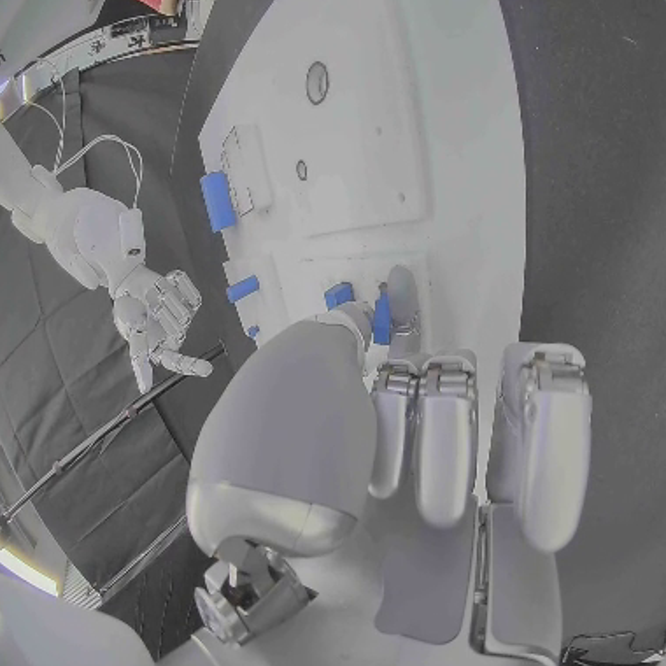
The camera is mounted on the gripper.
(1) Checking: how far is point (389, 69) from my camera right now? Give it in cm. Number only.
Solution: 8.5
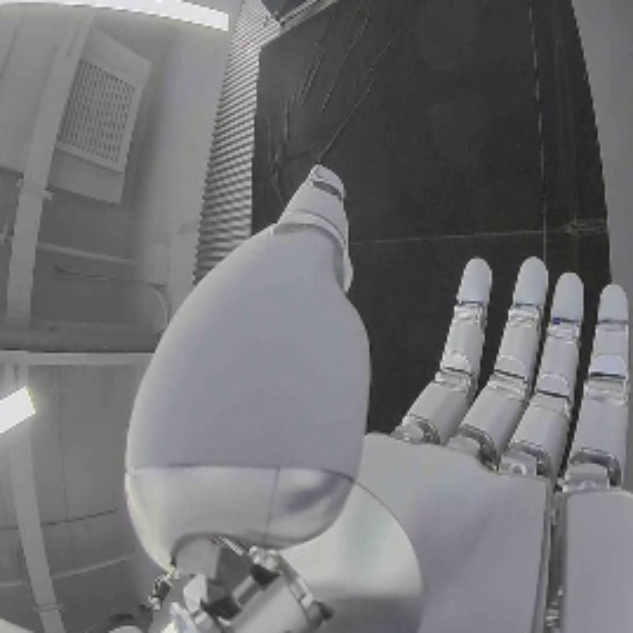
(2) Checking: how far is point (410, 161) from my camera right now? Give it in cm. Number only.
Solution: 84.7
